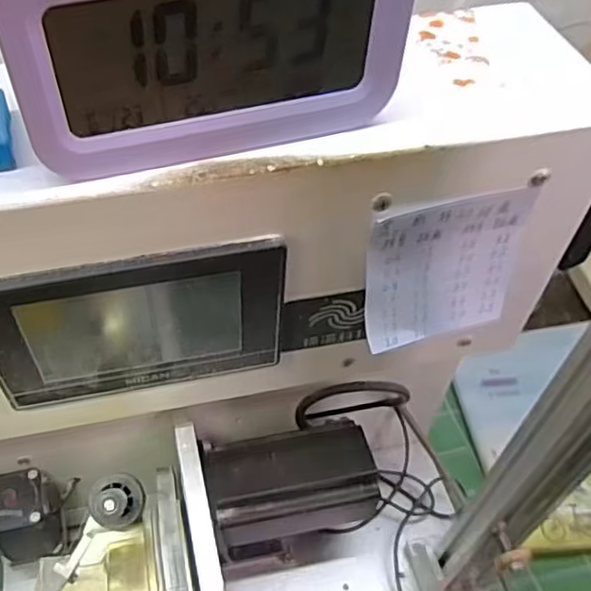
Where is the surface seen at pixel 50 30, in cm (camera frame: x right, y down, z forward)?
(-7.6, -8.0, 19.5)

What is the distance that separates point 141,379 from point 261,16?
17.3 centimetres

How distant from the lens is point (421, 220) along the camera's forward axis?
287mm

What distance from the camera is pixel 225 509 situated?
1.260 feet

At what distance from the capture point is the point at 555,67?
0.296 meters

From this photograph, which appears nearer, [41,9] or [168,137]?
[41,9]

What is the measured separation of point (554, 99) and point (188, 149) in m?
0.153

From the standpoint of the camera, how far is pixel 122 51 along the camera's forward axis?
0.684 feet

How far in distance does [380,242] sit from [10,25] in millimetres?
167

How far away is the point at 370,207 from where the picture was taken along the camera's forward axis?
271 mm

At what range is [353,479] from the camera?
0.405 meters

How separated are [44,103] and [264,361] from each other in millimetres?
163

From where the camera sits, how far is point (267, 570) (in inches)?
17.75

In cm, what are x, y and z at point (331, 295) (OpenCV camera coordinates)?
(1.6, 0.1, 30.1)

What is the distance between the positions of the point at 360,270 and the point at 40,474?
0.856ft

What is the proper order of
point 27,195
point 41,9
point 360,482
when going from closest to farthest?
point 41,9
point 27,195
point 360,482

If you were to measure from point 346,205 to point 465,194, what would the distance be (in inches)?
2.11

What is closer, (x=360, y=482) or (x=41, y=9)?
(x=41, y=9)

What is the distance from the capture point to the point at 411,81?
0.933ft

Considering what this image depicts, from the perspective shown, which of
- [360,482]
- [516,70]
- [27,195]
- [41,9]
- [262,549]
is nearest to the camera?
[41,9]

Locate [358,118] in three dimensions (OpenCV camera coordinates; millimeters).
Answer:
(23, -68, 259)

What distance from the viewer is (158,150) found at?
0.779 feet
